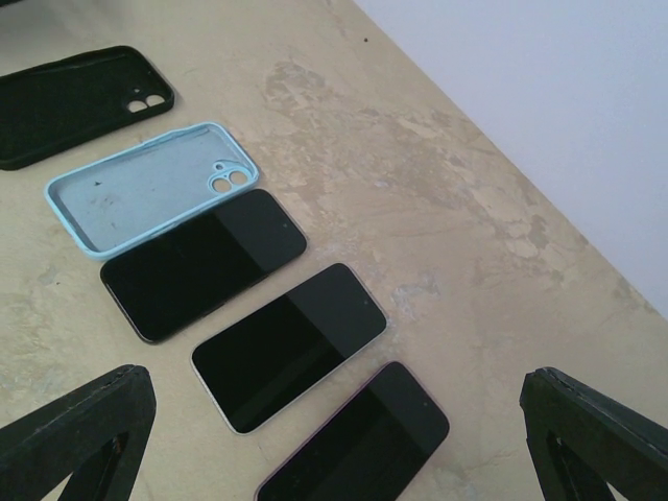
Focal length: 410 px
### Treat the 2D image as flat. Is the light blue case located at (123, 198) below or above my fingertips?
Above

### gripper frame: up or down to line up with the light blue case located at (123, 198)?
Down

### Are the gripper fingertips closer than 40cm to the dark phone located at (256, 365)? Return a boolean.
True

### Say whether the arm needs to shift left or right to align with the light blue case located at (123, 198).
Left

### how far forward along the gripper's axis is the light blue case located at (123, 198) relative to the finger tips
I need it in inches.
Around 8.9in

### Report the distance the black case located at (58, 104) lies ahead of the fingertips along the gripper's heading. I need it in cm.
Around 27.4cm

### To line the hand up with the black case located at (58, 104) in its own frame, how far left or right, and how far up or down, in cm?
Left by 23.0cm, then up by 3.2cm

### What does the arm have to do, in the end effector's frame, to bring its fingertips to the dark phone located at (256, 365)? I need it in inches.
Left by 2.3in, then down by 5.1in, then forward by 6.0in

